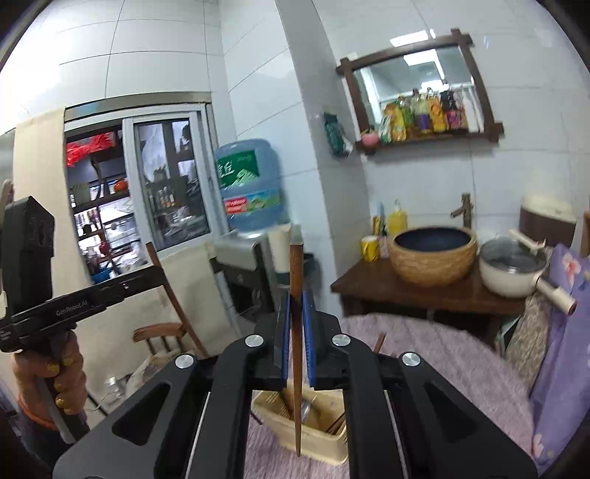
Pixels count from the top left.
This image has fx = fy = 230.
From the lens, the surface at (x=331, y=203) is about 37.3 inches away.
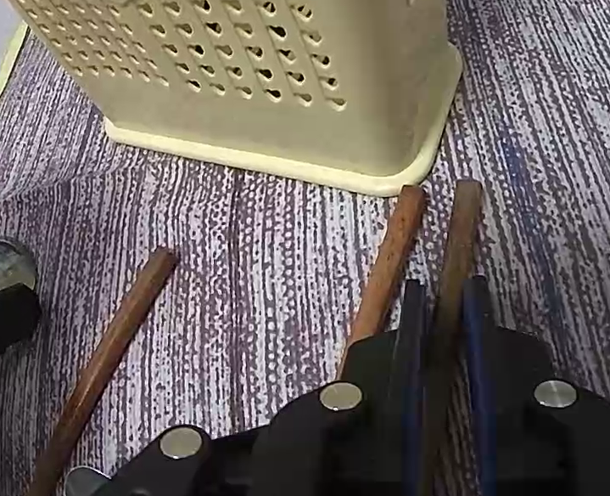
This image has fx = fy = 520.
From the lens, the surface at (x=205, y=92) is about 5.5 inches away.
